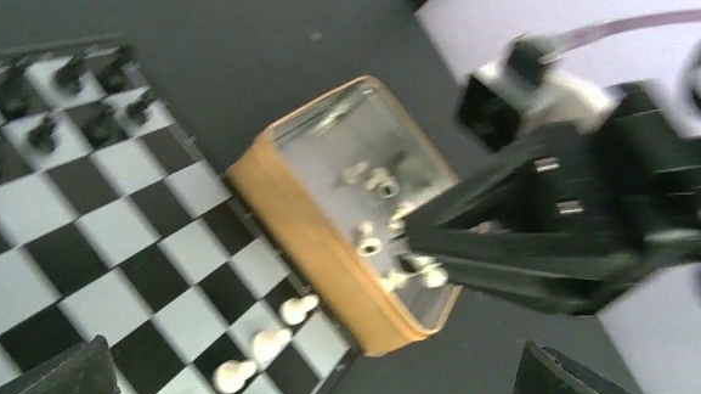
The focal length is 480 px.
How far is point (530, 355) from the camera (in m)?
0.089
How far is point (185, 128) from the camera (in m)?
0.325
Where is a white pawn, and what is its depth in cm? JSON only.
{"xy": [294, 310], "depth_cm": 29.5}
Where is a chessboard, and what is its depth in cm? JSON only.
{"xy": [82, 221], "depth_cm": 24.8}
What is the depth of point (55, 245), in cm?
23.3
